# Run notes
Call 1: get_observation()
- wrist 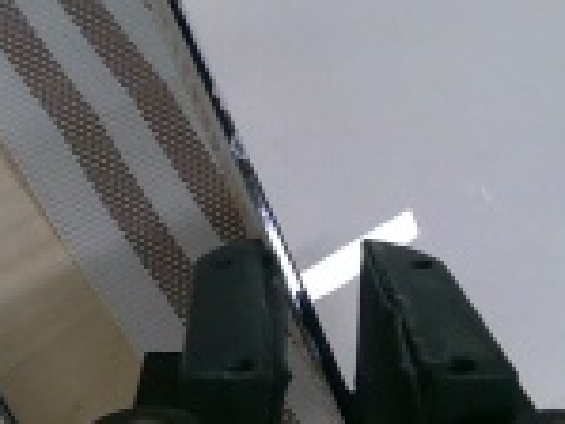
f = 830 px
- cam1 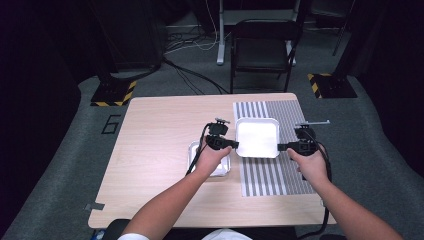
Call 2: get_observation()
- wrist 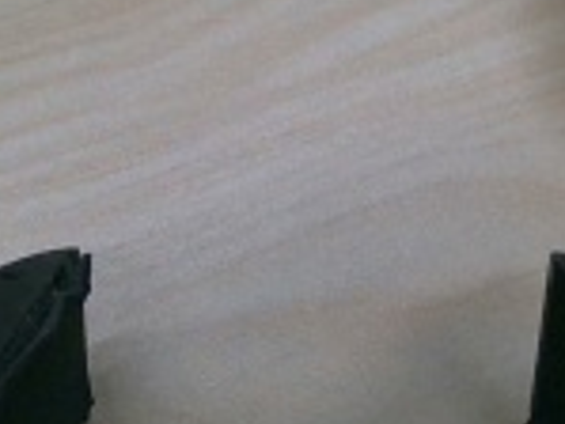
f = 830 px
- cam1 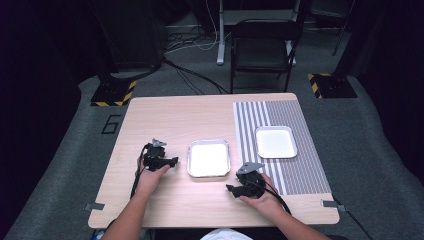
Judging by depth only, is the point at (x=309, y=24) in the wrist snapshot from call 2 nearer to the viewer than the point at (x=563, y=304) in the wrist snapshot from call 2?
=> No.
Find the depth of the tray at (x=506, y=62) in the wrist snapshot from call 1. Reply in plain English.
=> From the look of it, the tray at (x=506, y=62) in the wrist snapshot from call 1 is 163 millimeters from the camera.
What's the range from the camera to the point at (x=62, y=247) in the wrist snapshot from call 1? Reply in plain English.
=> Looking through the camera, the point at (x=62, y=247) in the wrist snapshot from call 1 is about 200 millimeters away.
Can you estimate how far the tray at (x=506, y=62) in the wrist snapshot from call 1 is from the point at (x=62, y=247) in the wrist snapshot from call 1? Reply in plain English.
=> The Euclidean distance from the point at (x=62, y=247) in the wrist snapshot from call 1 to the tray at (x=506, y=62) in the wrist snapshot from call 1 measures 110 millimeters.
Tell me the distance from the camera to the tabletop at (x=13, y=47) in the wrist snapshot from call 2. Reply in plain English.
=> The distance from the camera to the tabletop at (x=13, y=47) in the wrist snapshot from call 2 is 130 millimeters.
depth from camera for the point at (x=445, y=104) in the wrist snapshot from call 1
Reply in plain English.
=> The point at (x=445, y=104) in the wrist snapshot from call 1 has a depth from the camera of 149 millimeters.
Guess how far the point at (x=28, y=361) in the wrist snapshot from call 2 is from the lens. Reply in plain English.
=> The point at (x=28, y=361) in the wrist snapshot from call 2 sits 72 millimeters from the camera.
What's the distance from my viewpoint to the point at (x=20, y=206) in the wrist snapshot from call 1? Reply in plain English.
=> The point at (x=20, y=206) in the wrist snapshot from call 1 sits 200 millimeters from the camera.
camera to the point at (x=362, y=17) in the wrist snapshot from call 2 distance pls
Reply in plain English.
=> The distance between the camera and the point at (x=362, y=17) in the wrist snapshot from call 2 comes out to 139 millimeters.
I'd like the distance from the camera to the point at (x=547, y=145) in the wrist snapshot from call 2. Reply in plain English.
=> The picture puts the point at (x=547, y=145) in the wrist snapshot from call 2 at a depth of 130 millimeters.
